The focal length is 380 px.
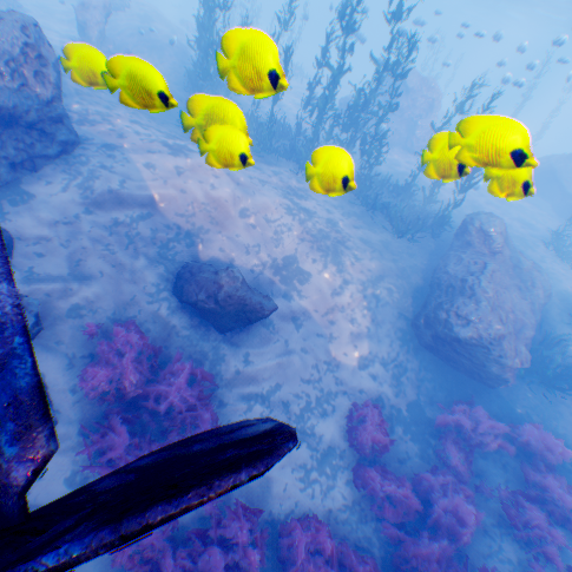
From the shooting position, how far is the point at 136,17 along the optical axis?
942 inches

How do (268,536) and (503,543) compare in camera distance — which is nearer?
(268,536)

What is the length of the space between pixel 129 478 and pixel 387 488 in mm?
7879

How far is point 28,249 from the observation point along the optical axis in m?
8.20

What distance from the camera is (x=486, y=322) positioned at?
11.3 meters

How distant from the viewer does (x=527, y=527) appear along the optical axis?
925 cm

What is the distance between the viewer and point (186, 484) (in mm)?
1887

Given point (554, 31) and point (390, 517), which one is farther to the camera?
point (554, 31)

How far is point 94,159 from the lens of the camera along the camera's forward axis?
10.1 metres

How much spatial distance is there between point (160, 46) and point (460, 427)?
909 inches

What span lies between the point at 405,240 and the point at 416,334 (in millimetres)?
4280

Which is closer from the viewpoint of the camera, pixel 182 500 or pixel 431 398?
pixel 182 500

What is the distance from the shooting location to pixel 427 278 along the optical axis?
1343 centimetres

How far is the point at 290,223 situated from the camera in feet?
40.4

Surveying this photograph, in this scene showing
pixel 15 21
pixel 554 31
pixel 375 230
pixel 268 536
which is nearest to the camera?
pixel 268 536

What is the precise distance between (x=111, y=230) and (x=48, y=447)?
8.24 meters

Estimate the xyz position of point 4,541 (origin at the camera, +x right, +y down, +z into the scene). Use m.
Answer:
(-1.33, 1.20, 1.82)

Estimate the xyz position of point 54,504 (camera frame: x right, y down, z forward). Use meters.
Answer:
(-1.53, 1.43, 2.54)

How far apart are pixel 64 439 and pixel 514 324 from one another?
13236 millimetres

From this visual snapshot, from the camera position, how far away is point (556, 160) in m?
24.8

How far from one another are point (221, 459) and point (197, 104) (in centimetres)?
336

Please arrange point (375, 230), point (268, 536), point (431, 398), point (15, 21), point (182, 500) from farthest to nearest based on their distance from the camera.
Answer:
point (375, 230)
point (431, 398)
point (15, 21)
point (268, 536)
point (182, 500)

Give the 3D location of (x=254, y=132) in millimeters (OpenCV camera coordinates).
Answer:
(-1482, -7083, 16873)
